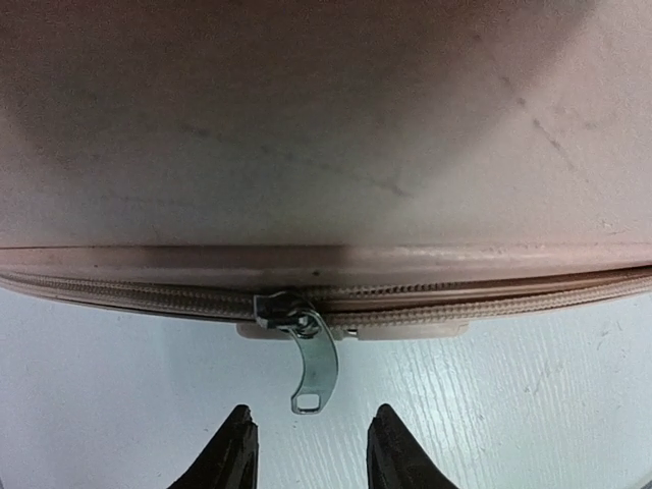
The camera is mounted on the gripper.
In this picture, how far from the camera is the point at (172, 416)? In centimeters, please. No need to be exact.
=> 19 cm
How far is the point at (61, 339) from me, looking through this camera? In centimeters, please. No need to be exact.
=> 21 cm
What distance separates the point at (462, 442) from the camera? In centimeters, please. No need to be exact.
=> 17 cm
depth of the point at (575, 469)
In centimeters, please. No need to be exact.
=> 15 cm
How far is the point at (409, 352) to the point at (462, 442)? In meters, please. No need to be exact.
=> 0.07 m
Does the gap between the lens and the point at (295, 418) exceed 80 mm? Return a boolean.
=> true
